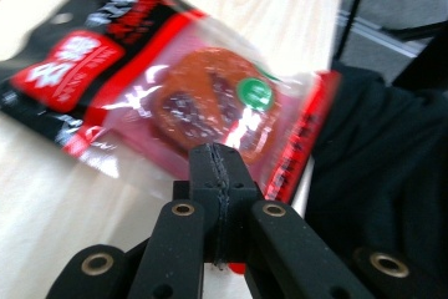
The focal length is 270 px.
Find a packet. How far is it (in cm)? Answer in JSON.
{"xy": [132, 74], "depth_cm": 12.4}
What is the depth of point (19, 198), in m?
0.115
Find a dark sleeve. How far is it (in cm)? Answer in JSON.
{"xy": [378, 207], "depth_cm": 19.7}
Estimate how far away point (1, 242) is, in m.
0.108
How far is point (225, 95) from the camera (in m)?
0.128
